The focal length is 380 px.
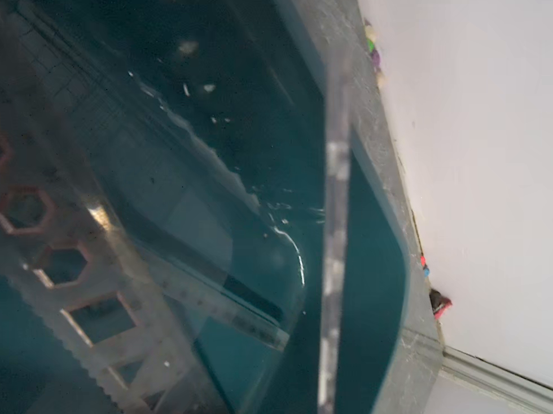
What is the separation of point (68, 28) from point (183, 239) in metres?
0.08

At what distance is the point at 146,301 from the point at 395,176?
0.721 ft

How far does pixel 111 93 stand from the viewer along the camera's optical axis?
0.419ft

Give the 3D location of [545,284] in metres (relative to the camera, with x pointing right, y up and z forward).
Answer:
(0.279, -0.075, 0.367)

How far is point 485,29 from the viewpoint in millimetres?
229

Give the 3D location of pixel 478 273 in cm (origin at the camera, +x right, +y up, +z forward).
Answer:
(23.5, -7.2, 41.7)

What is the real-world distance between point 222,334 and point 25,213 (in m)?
0.10

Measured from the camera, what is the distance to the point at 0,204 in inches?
4.45

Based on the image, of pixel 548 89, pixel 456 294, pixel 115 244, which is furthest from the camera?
pixel 456 294

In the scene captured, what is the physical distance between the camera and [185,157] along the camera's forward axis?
0.15 m

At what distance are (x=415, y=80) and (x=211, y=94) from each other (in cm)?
20.2

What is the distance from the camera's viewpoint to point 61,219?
0.409 ft

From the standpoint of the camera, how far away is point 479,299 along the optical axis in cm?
45.6

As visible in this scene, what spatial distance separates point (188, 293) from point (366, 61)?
16.9cm

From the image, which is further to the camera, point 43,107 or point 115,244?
point 115,244

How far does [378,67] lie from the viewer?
28.7 cm

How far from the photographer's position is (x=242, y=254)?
0.600 feet

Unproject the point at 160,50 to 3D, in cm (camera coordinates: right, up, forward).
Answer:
(-3.5, 4.5, 12.5)

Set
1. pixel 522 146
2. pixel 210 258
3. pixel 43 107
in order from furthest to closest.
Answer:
pixel 522 146 → pixel 210 258 → pixel 43 107

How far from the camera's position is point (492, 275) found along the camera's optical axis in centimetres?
40.4

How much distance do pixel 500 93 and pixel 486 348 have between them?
1.446 ft

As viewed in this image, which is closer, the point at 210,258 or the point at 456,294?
the point at 210,258

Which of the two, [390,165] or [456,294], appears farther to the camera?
[456,294]
